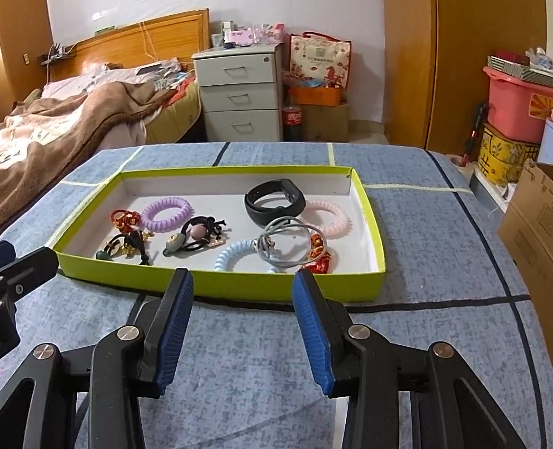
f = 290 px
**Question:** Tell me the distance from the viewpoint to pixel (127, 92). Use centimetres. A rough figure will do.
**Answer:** 109cm

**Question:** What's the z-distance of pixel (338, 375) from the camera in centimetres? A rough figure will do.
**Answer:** 7cm

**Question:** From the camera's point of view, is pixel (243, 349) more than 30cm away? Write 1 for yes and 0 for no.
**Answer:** 0

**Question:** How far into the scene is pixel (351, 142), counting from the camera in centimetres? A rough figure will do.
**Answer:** 162cm

